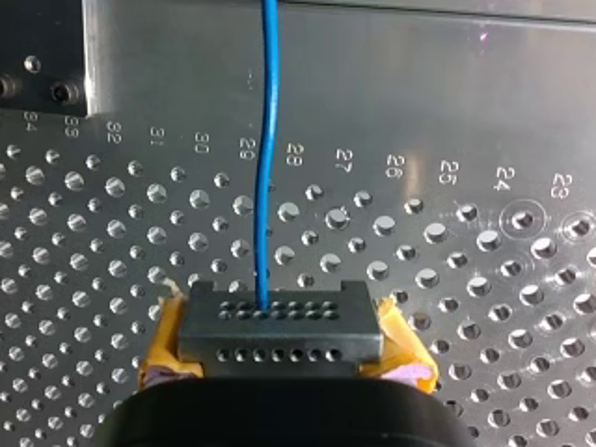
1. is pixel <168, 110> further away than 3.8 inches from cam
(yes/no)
Yes
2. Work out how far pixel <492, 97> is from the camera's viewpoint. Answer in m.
0.208
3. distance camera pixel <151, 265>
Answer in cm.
25.7
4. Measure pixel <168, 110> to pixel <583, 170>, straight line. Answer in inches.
6.3
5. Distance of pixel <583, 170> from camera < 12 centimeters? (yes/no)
No
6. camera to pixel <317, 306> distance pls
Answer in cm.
11.9
